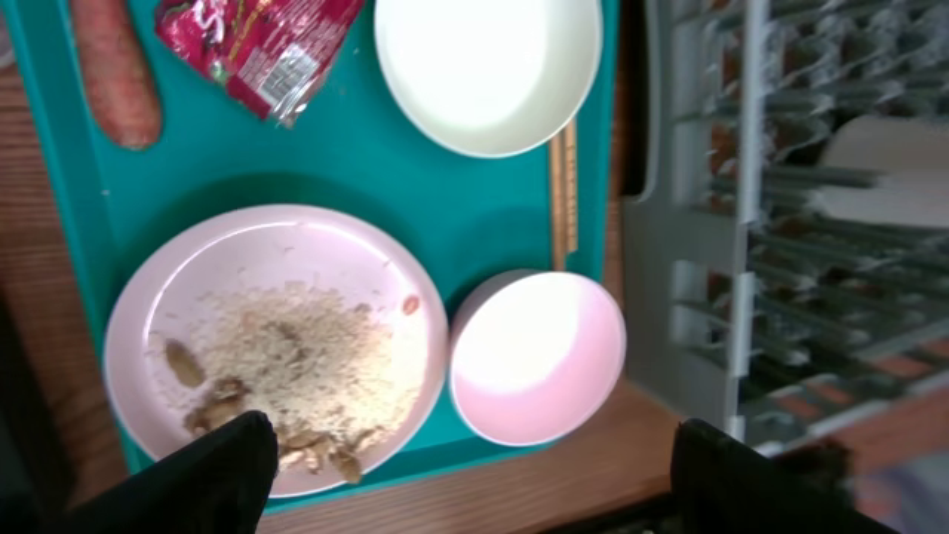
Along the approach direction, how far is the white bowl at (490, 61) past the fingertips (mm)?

216 mm from the fingertips.

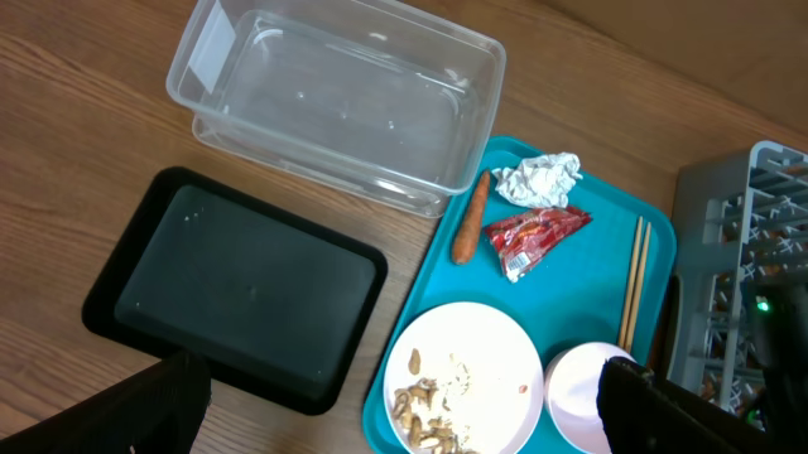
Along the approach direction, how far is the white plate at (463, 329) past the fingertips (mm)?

311 mm from the fingertips.

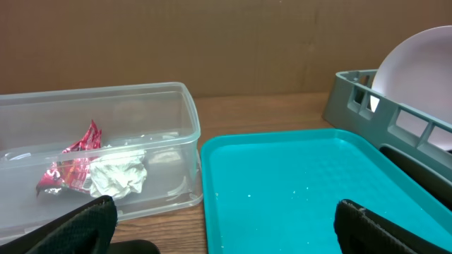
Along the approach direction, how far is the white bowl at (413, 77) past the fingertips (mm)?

307 mm from the fingertips.

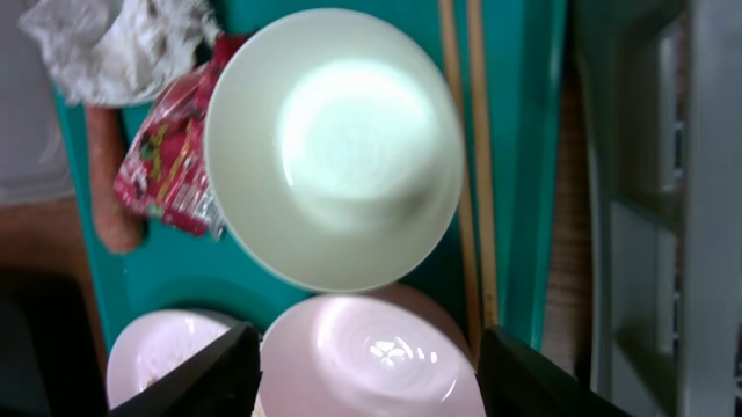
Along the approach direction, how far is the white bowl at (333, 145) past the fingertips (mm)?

119 mm from the fingertips.

